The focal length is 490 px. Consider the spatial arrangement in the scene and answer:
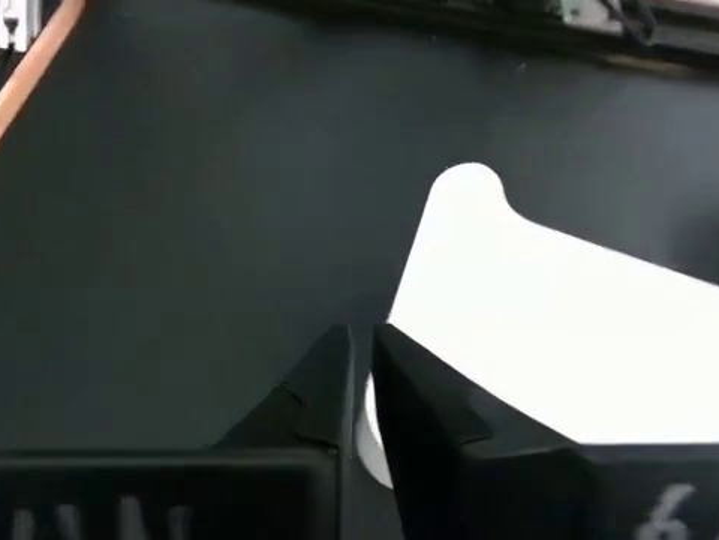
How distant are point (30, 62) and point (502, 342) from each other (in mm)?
358

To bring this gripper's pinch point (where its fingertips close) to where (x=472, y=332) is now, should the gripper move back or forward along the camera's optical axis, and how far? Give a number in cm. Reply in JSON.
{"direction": "forward", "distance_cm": 15.6}

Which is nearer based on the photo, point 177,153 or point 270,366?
point 270,366

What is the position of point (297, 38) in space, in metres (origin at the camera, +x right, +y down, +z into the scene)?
(-0.049, -0.180, 0.377)

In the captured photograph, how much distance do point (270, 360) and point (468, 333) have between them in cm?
10.5

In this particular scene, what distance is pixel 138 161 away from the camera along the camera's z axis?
0.295 meters

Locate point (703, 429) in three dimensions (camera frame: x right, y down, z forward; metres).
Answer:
(0.176, 0.082, 0.261)

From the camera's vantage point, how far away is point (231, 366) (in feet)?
0.790

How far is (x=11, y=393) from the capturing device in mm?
217

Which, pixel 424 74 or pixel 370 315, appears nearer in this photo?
pixel 370 315

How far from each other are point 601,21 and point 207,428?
43.4 centimetres

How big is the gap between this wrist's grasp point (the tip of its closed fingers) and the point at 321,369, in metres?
0.031

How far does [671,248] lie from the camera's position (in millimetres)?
325

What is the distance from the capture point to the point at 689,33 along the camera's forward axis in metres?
0.436

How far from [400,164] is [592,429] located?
19.0cm

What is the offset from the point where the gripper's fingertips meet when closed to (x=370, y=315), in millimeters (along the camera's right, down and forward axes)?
(3, 6, 158)

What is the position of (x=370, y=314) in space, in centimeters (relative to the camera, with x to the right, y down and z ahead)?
(0.6, 2.4, 26.8)

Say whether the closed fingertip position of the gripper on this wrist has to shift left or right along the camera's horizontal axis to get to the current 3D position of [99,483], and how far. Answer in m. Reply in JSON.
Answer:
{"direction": "left", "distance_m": 0.021}

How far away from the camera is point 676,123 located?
15.37 inches

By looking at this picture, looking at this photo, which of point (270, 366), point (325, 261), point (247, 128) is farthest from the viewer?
point (247, 128)

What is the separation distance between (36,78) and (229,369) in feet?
0.821

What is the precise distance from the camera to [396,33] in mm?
398

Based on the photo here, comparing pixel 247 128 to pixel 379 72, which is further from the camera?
pixel 379 72

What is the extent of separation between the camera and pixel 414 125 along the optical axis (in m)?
0.347

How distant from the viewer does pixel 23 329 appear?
0.762 ft

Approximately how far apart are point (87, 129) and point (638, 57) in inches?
17.31

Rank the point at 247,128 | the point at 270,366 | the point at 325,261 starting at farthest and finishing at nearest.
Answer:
the point at 247,128 > the point at 325,261 > the point at 270,366
